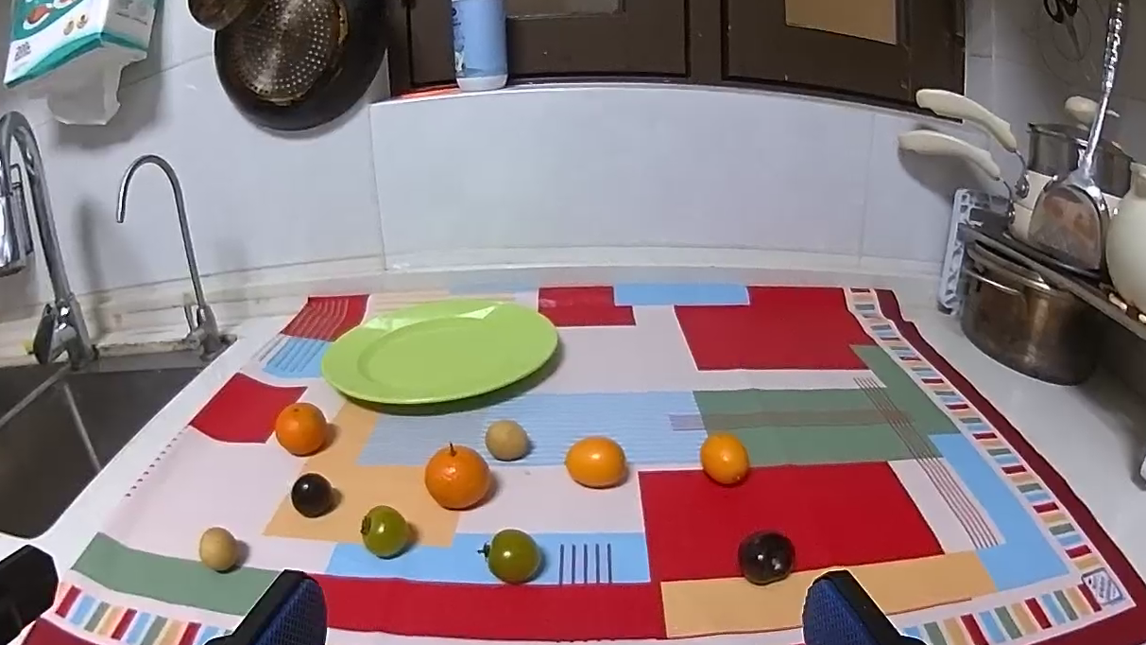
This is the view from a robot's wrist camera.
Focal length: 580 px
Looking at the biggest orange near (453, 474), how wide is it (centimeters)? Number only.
4.0
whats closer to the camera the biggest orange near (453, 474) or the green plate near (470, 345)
biggest orange
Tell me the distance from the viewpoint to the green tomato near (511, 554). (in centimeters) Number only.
29.1
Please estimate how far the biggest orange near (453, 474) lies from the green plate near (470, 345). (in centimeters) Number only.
23.3
